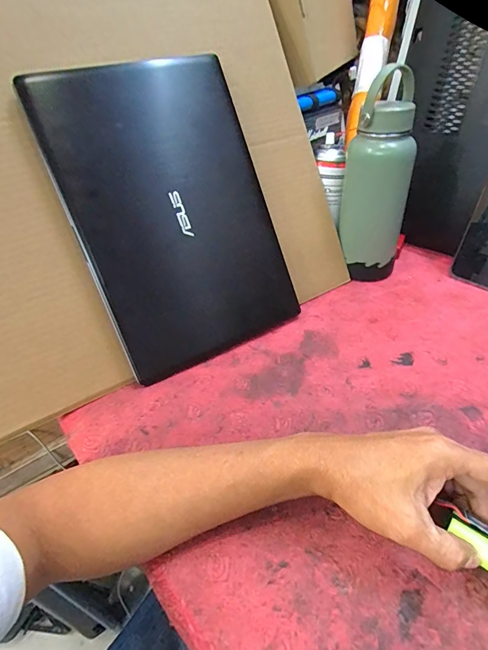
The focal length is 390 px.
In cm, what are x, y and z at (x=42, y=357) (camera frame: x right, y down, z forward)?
(-21.1, 3.4, 40.4)

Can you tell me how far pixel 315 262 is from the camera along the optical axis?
55.6 cm

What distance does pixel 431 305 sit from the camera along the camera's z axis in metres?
0.524

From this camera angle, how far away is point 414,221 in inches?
25.45

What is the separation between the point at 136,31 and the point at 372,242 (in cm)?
40.2

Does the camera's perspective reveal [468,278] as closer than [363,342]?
No

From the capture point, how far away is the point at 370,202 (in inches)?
20.96

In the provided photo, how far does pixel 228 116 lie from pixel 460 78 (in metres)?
0.345

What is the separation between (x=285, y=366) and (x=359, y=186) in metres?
0.271

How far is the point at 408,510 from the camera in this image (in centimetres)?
24.3

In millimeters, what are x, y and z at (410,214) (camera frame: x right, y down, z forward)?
(278, -184, 644)

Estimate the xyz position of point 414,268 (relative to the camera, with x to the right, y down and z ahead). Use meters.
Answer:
(0.267, -0.088, 0.606)

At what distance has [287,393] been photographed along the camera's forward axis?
0.419 metres

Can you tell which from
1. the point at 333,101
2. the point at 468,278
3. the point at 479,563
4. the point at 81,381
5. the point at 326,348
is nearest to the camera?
the point at 479,563

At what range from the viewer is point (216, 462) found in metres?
0.287

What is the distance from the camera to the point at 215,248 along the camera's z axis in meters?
0.468

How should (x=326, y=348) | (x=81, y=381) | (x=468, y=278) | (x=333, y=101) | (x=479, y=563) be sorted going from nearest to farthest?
(x=479, y=563) < (x=81, y=381) < (x=326, y=348) < (x=468, y=278) < (x=333, y=101)

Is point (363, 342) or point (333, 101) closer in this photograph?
point (363, 342)

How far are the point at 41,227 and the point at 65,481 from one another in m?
0.258

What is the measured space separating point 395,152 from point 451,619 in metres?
0.484

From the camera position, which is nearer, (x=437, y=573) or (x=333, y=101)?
(x=437, y=573)

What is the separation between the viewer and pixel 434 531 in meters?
0.239

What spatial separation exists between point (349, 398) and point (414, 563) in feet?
0.537
